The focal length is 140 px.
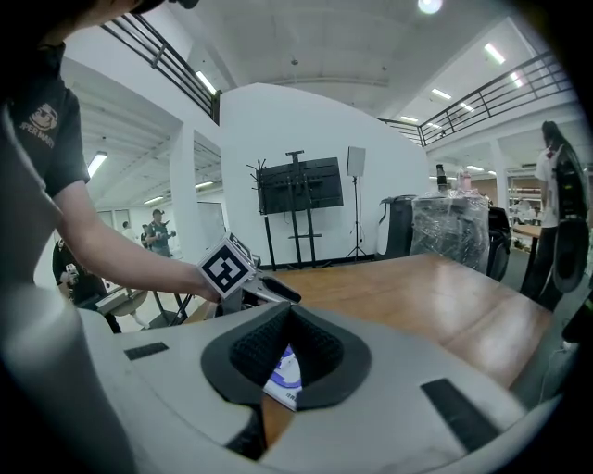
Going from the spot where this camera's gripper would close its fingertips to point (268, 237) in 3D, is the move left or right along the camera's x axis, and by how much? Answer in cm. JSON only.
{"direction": "left", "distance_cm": 31.0}

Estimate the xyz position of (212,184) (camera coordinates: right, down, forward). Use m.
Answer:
(-2.546, -1.625, 4.012)

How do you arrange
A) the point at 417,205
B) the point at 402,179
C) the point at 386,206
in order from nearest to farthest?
1. the point at 417,205
2. the point at 386,206
3. the point at 402,179

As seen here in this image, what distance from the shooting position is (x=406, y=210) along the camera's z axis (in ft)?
4.478

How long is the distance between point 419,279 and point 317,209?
1.816 metres

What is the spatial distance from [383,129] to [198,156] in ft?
12.011

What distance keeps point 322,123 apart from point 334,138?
311mm

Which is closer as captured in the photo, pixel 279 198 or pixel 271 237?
pixel 279 198

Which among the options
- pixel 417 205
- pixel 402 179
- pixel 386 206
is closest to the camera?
pixel 417 205

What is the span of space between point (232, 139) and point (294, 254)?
2.238 metres

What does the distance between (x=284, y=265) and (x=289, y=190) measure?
119.3 cm

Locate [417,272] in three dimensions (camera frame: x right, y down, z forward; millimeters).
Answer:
(456, 136, 401)

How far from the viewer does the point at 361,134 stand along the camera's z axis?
1.862 meters

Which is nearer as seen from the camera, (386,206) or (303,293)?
(303,293)

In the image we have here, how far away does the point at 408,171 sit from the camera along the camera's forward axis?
1.920 metres

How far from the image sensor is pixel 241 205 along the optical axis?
7.305ft

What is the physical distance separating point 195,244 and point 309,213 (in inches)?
57.70

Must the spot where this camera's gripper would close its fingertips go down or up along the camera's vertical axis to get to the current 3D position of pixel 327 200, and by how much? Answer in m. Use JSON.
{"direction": "up", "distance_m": 0.520}

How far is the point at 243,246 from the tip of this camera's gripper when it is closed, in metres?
0.159

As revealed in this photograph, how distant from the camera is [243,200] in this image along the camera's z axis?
2.206 meters

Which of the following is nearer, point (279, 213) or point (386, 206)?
point (386, 206)

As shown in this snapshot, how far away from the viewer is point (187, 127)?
1272 mm

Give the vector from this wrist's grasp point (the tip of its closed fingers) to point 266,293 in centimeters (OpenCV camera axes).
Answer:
(-3.4, 4.2, 10.8)

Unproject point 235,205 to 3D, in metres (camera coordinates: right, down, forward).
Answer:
(-0.945, -0.509, 2.239)

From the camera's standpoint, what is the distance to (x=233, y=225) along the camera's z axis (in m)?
2.316

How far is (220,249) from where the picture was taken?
0.613 ft

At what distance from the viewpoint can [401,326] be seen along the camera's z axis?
0.741 ft
